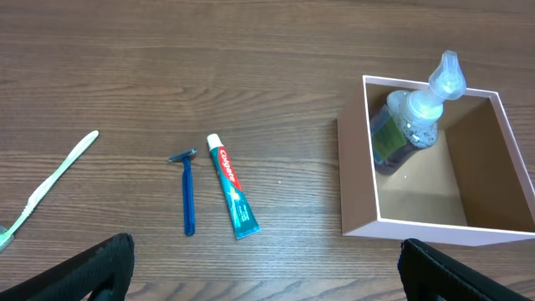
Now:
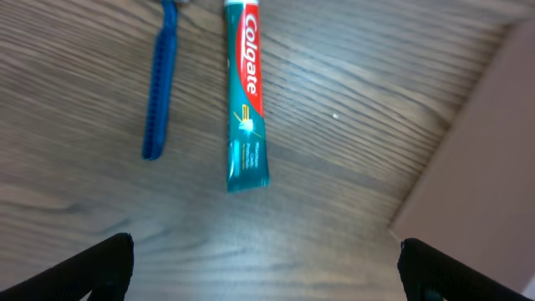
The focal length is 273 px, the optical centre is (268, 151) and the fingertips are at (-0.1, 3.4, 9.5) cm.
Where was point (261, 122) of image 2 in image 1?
[242, 194]
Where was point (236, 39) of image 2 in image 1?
[218, 161]
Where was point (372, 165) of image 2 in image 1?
[312, 200]
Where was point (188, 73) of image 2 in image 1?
[200, 187]
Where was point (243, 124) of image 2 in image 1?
[234, 197]
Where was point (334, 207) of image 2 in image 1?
[304, 232]
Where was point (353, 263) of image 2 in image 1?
[337, 267]
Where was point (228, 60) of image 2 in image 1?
[218, 172]
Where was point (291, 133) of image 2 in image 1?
[261, 198]
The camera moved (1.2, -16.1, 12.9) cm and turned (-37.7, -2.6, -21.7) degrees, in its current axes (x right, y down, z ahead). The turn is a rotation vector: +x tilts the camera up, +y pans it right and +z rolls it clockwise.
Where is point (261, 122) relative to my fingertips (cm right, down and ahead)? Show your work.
Match in image 1: (242, 194)
Lens distortion: small
Corrected for the turn = (242, 194) rotated by (37.7, 2.6, 21.7) degrees = (274, -6)
Parallax in y = -6 − 122 = -128 px
Pixels from centre = -6 − 151 = -157 px
Depth = (focal length × move down − pixels from centre × move ahead) ÷ parallax = (273 × (-16.1) − (-157) × 12.9) ÷ (-128) = (-4395.3 − (-2025.3)) ÷ (-128) = -2370 ÷ (-128) = 18.5 cm
Right of the camera = (x − centre x) × depth ÷ focal length = (261 − 268) × 18.5 ÷ 273 = -0.5 cm
Down from the camera = (y − centre y) × depth ÷ focal length = (122 − 151) × 18.5 ÷ 273 = -2.0 cm
Offset = (right, down, depth) − fingertips = (-0.5, -2.0, 18.5) − (-0.1, 3.4, 9.5) = (-0.4, -5.4, 9.0) cm
Would closing now pinch that exact spot? no
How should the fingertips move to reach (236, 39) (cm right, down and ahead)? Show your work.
Match in image 1: (218, 161)
Lens distortion: small
Corrected for the turn = (218, 161) rotated by (37.7, 2.6, 21.7) degrees = (260, -63)
Parallax in y = -63 − 39 = -102 px
Pixels from centre = -63 − 151 = -214 px
Depth = (focal length × move down − pixels from centre × move ahead) ÷ parallax = (273 × (-16.1) − (-214) × 12.9) ÷ (-102) = (-4395.3 − (-2760.6)) ÷ (-102) = -1634.7 ÷ (-102) = 16.0 cm
Right of the camera = (x − centre x) × depth ÷ focal length = (236 − 268) × 16.0 ÷ 273 = -1.9 cm
Down from the camera = (y − centre y) × depth ÷ focal length = (39 − 151) × 16.0 ÷ 273 = -6.6 cm
Offset = (right, down, depth) − fingertips = (-1.9, -6.6, 16.0) − (-0.1, 3.4, 9.5) = (-1.8, -10.0, 6.5) cm
Would closing now pinch that exact spot? no
